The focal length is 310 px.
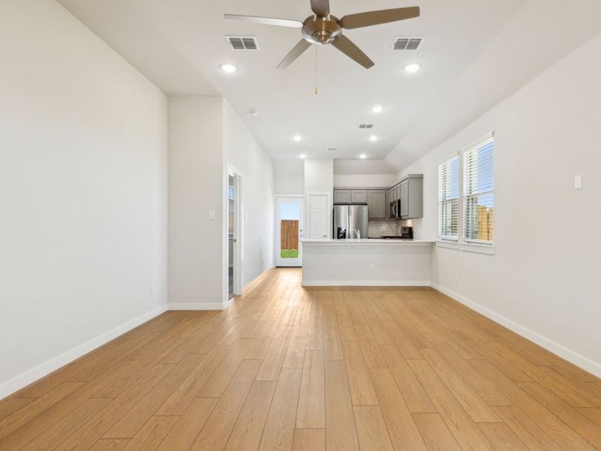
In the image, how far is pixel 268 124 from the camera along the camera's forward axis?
546cm

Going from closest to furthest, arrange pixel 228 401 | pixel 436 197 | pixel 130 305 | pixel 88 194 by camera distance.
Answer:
pixel 228 401
pixel 88 194
pixel 130 305
pixel 436 197

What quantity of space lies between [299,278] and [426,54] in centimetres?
510

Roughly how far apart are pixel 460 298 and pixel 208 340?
357 cm

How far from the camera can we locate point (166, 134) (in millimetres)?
4289

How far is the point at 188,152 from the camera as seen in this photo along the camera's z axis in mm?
4301

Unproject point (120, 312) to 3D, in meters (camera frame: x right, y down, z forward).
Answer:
(-1.86, 0.90, 3.37)

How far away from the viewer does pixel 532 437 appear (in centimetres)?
155

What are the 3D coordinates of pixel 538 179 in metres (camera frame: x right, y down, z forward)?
(2.30, -0.45, 2.87)

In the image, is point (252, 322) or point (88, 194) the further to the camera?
point (252, 322)

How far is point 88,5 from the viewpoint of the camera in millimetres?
2610

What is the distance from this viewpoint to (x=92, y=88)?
9.73 ft

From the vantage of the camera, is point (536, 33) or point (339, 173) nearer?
point (536, 33)

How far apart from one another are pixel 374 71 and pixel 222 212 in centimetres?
258

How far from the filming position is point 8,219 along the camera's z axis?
220 centimetres

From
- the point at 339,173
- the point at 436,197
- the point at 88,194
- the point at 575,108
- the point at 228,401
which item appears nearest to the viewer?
the point at 228,401

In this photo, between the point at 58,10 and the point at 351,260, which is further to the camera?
the point at 351,260

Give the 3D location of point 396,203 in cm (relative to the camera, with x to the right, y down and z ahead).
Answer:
(241, -54, 760)

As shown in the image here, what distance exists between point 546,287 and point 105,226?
4209 mm

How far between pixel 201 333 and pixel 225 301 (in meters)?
1.03

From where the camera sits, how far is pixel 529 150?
2.99m

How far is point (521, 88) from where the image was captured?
10.2ft

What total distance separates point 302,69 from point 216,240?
2.38 metres
